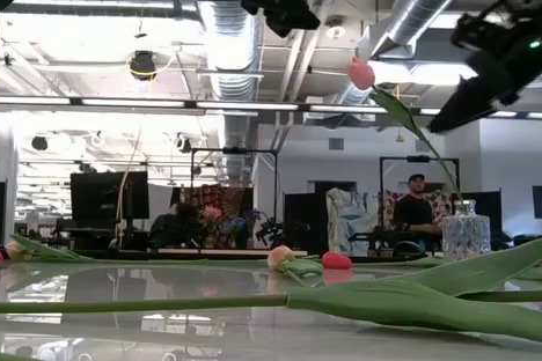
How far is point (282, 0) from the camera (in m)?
0.437
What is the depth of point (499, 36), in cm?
43.0
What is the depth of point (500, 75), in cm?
38.0
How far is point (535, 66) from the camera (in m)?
0.418
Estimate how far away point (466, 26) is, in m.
0.432
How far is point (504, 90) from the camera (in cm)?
38.0
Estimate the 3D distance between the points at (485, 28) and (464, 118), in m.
0.099
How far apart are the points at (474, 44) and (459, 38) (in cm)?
1.9
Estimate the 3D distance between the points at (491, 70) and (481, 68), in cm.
0.9
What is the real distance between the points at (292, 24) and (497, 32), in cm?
23.6
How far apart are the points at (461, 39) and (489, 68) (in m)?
0.090
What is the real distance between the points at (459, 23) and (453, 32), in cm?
1.5
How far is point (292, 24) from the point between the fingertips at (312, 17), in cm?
4.0
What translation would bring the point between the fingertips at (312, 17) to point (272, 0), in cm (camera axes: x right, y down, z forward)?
-4.8, -1.4, -1.2
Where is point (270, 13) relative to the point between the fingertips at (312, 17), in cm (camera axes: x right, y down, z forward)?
-4.6, -3.6, 5.8
